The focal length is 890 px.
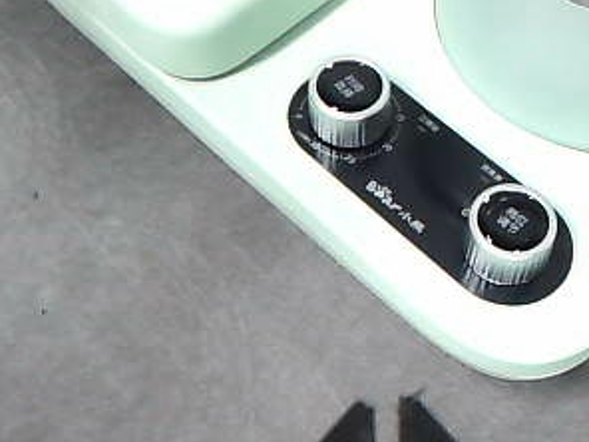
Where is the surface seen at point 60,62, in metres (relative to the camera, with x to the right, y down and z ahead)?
(-0.116, -0.079, 0.464)

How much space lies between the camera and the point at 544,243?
317mm

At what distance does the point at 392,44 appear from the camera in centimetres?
38.9

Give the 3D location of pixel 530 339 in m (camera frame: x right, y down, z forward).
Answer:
(0.086, 0.043, 0.321)

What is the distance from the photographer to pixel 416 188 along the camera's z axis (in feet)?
1.15

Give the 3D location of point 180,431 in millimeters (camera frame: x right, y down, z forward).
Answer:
(-46, 85, 368)

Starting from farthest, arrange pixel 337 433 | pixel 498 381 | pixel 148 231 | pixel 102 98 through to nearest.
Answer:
pixel 102 98 → pixel 148 231 → pixel 498 381 → pixel 337 433

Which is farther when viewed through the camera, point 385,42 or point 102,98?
point 102,98

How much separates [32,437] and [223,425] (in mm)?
75

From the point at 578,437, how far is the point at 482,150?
0.12 m

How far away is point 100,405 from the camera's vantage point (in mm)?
375

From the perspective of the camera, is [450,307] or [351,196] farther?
[351,196]

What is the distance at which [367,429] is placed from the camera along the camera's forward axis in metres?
0.11

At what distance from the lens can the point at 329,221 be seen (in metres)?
0.35

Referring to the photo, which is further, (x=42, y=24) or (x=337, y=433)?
(x=42, y=24)

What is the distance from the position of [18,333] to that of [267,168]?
12.9 cm

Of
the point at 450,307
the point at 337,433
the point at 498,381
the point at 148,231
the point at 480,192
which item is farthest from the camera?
the point at 148,231

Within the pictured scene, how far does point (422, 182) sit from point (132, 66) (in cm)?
14.3

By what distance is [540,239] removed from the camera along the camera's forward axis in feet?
1.05

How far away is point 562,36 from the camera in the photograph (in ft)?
1.01

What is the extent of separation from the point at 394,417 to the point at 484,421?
37 mm

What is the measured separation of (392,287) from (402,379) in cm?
5.7

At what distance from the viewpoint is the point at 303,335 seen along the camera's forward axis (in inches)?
15.20
